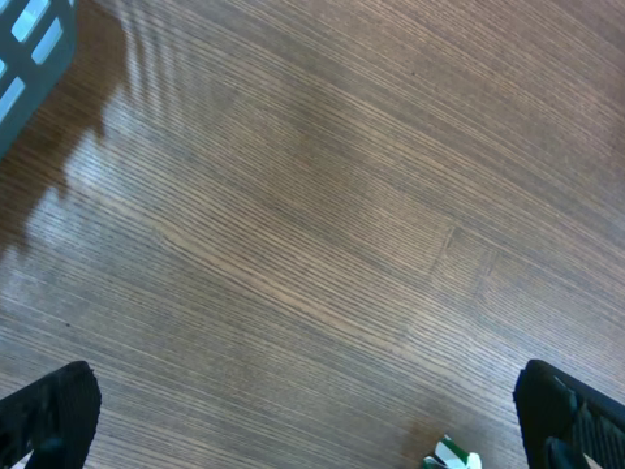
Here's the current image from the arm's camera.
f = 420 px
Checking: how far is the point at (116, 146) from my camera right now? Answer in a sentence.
The distance between the lens and the point at (116, 146) is 236 millimeters.

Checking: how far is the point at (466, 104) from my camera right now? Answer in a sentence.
The distance between the lens and the point at (466, 104) is 287 millimeters.

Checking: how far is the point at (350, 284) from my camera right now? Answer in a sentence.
The distance between the lens and the point at (350, 284) is 262 millimeters.

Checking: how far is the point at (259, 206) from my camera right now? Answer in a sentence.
The distance between the lens and the point at (259, 206) is 252 millimeters.

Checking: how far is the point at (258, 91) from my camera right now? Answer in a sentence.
The distance between the lens and the point at (258, 91) is 255 millimeters.

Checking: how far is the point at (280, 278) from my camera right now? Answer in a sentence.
The distance between the lens and the point at (280, 278) is 252 millimeters.

